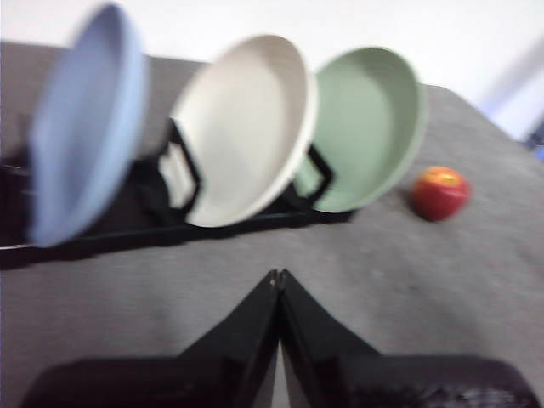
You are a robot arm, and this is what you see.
The rack located at column 128, row 234 lies to the gripper's left.
Compared with the fingertips, the yellow plate located at column 247, row 127 sits off to the side by 1.3 inches left.
The yellow plate located at column 247, row 127 lies ahead of the gripper tips, along the gripper axis, by 11.4 inches.
The approach depth from the fingertips to the rack located at column 128, row 234 is about 8.3 inches.
Aligning the fingers with the yellow plate located at column 247, row 127, as seen in the wrist camera, takes a vertical move of 0.2 inches up.
